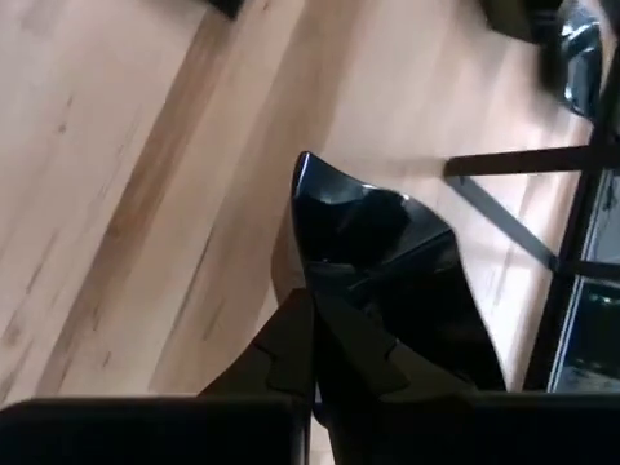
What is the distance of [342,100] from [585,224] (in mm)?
321

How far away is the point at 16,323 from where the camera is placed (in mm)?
149

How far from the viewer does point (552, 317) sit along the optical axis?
1.384 feet

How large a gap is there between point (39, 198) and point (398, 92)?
0.212 metres

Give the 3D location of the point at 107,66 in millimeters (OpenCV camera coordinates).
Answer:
(-81, -67, 162)

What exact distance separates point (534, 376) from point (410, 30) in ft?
1.094

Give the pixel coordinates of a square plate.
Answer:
(398, 279)

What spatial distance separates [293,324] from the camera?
0.083 meters

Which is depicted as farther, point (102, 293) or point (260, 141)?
point (260, 141)

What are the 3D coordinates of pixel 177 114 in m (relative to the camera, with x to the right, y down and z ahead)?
(-0.059, -0.052, 0.182)

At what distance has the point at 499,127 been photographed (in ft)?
1.143

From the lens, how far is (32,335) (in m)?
0.152

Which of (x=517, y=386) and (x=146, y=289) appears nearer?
(x=146, y=289)

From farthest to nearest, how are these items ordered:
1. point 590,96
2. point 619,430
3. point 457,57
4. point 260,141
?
1. point 590,96
2. point 457,57
3. point 260,141
4. point 619,430

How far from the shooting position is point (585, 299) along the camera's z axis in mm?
418

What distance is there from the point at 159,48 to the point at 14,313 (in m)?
0.121

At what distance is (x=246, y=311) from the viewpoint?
0.698 feet

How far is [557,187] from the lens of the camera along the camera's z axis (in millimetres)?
419
